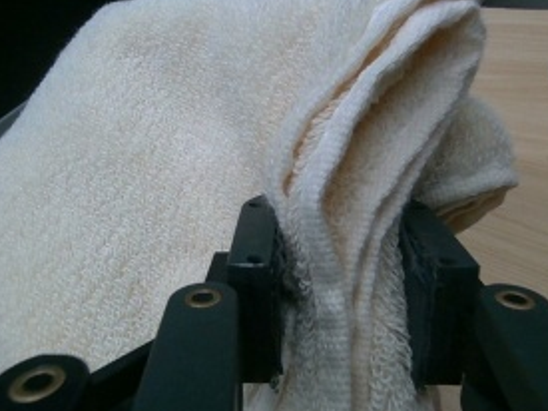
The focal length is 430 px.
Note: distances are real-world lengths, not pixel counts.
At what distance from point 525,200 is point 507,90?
112mm

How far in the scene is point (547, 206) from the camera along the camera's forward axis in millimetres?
253

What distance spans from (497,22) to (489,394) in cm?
41.6

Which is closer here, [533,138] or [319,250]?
[319,250]

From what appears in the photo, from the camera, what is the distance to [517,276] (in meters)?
0.23

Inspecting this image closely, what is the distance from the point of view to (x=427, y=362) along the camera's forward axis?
75 mm

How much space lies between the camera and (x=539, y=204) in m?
0.26

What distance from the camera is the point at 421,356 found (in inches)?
2.99

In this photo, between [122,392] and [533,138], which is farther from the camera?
[533,138]

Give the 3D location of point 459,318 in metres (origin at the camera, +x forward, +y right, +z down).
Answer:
(0.074, 0.032, 0.020)

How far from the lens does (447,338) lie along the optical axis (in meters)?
0.07

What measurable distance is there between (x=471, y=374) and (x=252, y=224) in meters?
0.05

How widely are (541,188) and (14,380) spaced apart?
28.9 centimetres

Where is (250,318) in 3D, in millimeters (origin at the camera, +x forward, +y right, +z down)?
(76, -4, 20)

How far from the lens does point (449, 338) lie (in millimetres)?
75

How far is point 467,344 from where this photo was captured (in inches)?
2.92

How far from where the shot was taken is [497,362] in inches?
2.39

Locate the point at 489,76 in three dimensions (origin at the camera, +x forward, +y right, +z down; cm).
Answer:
(34.5, 17.7, -10.5)

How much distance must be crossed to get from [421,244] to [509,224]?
0.21m

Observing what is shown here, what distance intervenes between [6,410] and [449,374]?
0.07 meters
